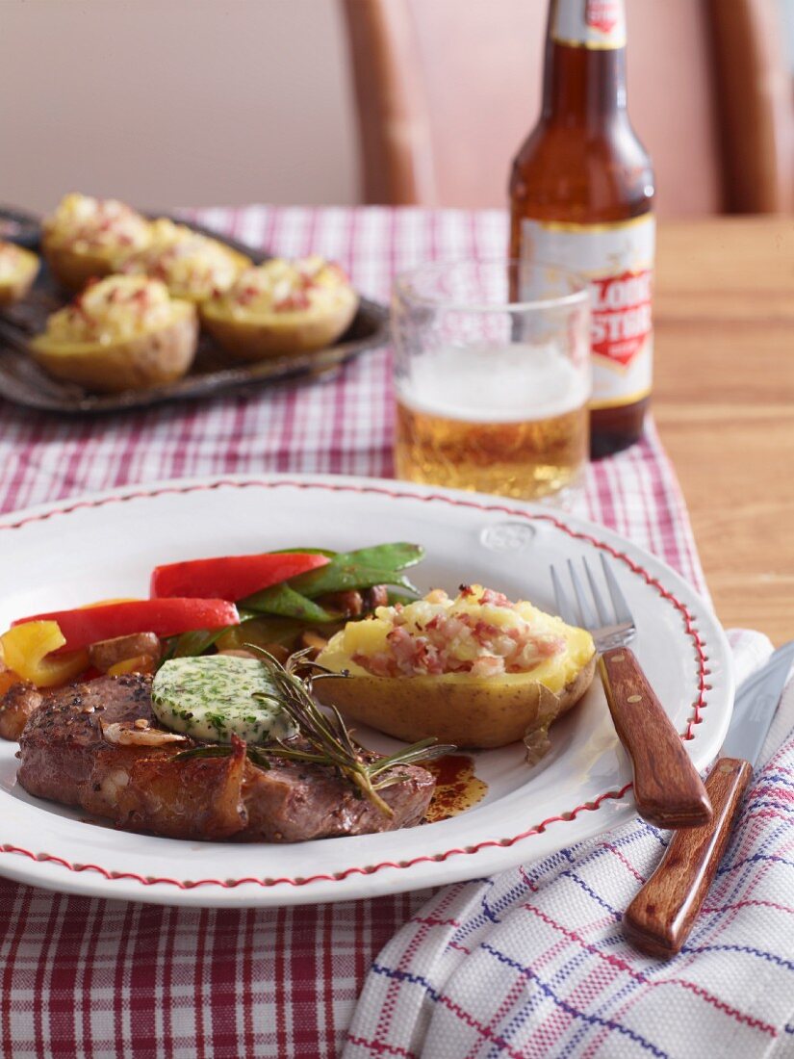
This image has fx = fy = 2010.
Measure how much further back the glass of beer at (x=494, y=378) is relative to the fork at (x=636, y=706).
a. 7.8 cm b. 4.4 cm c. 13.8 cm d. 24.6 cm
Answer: d
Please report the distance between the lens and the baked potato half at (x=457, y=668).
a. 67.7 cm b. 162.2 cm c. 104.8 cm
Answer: a
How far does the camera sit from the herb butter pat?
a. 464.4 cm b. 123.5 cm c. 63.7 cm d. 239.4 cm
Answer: c
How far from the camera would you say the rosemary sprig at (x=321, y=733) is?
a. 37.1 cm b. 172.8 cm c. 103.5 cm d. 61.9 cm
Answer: d
